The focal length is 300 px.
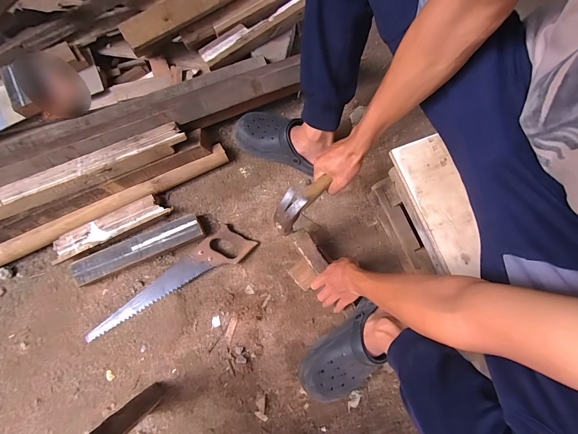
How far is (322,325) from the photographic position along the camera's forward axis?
0.722 m

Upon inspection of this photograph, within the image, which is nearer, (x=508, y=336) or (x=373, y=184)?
(x=508, y=336)

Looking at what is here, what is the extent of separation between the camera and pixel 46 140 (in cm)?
69.9

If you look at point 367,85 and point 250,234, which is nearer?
point 250,234

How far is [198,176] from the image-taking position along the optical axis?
76.6 centimetres

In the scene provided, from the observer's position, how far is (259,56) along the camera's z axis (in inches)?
29.72

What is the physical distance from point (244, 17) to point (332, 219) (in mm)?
554

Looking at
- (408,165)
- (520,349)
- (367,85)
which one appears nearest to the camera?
(520,349)

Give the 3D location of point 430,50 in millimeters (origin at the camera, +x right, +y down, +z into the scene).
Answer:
(173, -205, 371)

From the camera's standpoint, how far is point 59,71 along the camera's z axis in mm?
680

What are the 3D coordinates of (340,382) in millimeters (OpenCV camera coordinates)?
(101, 324, 592)

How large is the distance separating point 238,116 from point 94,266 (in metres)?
0.496

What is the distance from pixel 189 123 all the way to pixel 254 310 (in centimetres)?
47.2

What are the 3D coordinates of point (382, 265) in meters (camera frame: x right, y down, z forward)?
(0.236, 0.122, 0.760)

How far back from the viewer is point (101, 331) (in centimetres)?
68.6

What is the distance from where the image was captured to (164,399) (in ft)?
2.173

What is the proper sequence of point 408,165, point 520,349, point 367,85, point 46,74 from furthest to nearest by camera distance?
1. point 367,85
2. point 46,74
3. point 408,165
4. point 520,349

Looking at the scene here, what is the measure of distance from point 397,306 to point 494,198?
0.613 ft

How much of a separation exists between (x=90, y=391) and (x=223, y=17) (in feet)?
3.036

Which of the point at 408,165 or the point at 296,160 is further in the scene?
the point at 296,160

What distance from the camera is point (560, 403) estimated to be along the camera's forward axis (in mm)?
245

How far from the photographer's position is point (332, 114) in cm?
62.4

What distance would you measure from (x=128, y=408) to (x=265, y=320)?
308 millimetres
